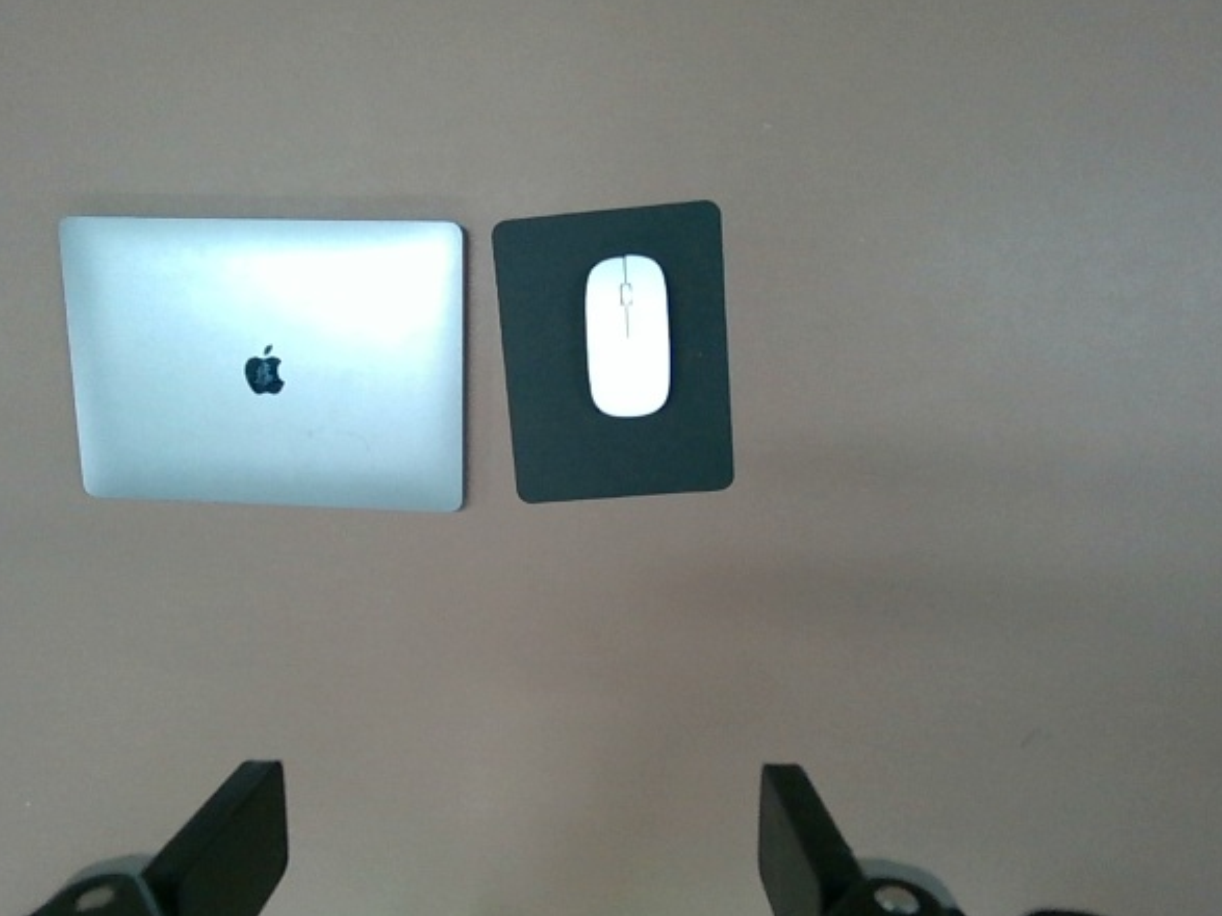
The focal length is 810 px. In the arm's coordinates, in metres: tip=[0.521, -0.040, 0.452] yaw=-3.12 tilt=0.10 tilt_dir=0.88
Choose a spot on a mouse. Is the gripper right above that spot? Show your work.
Mouse: at (629, 350)
Spot straight below the gripper: (598, 484)
Error right in the image ~ 0.025 m
Error up in the image ~ 0.098 m
Image right, in the arm's axes = (cos(yaw), sin(yaw)) = (cos(-3.12), sin(-3.12)) = (-1.000, -0.022)
Image up, in the arm's axes = (-sin(yaw), cos(yaw)) = (0.022, -1.000)
Move = error right * image right + error up * image up = 0.025 * (-1.000, -0.022) + 0.098 * (0.022, -1.000) = (-0.023, -0.099) m
Target = tip + move = (0.521, -0.040) + (-0.023, -0.099) = (0.498, -0.139) m
Distance to move = sqrt((-0.023)**2 + (-0.099)**2) = 0.102 m
Lined up (within 0.02 m)? 0.102 >= 0.02, so no
